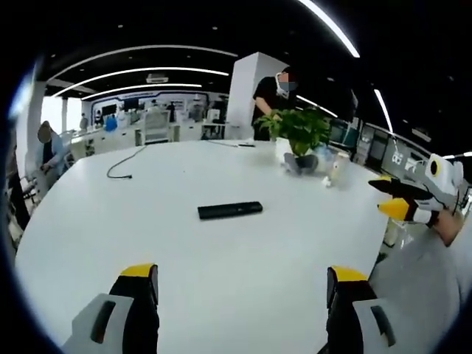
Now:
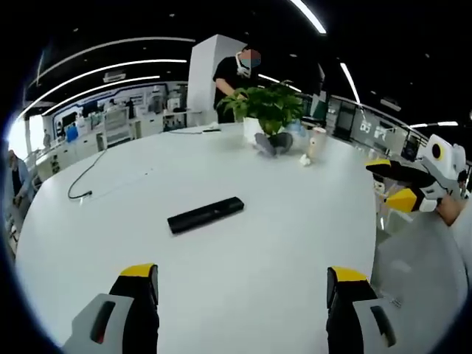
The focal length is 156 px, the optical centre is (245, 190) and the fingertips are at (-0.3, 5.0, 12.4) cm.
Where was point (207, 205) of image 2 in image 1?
[233, 203]
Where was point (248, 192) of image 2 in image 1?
[271, 200]
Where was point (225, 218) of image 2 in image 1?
[246, 216]
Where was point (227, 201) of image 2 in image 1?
[250, 203]
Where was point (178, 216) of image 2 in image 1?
[207, 207]
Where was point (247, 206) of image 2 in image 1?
[266, 210]
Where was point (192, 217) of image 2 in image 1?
[218, 210]
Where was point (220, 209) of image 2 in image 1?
[243, 208]
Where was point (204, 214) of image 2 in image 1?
[229, 209]
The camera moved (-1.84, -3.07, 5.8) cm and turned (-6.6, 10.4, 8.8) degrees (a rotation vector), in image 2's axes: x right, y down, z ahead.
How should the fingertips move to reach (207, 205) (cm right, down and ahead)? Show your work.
In image 1: (233, 203)
Lens distortion: small
With the camera's turn undone = (233, 203) rotated by (6.6, -10.4, -8.8) degrees = (205, 189)
Disparity in y = 189 - 205 = -16 px
Pixels from centre = 189 - 190 = -1 px
Depth = (focal length * move down - pixels from centre * move ahead) / disparity = (156 * (-3.07) - (-1) * 5.8) / (-16) = (-478.92 - (-5.8)) / (-16) = -473.12 / (-16) = 29.6 cm
Right of the camera = (x - centre x) * depth / focal length = (207 - 245) * 29.6 / 156 = -7.2 cm
Down from the camera = (y - centre y) * depth / focal length = (205 - 190) * 29.6 / 156 = 2.8 cm
Offset = (right, down, depth) - fingertips = (-7.2, 2.8, 29.6) - (-0.3, 5.0, 12.4) = (-6.9, -2.2, 17.2) cm
Between the fingers? no
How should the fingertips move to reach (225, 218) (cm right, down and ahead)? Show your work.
In image 1: (246, 216)
Lens distortion: small
With the camera's turn undone = (246, 216) rotated by (6.6, -10.4, -8.8) degrees = (220, 200)
Disparity in y = 200 - 218 = -18 px
Pixels from centre = 200 - 190 = 10 px
Depth = (focal length * move down - pixels from centre * move ahead) / disparity = (156 * (-3.07) - 10 * 5.8) / (-18) = (-478.92 - 58) / (-18) = -536.92 / (-18) = 29.8 cm
Right of the camera ~ -3.8 cm
Down from the camera ~ 5.5 cm
Offset = (right, down, depth) - fingertips = (-3.8, 5.5, 29.8) - (-0.3, 5.0, 12.4) = (-3.5, 0.5, 17.4) cm
Between the fingers? no
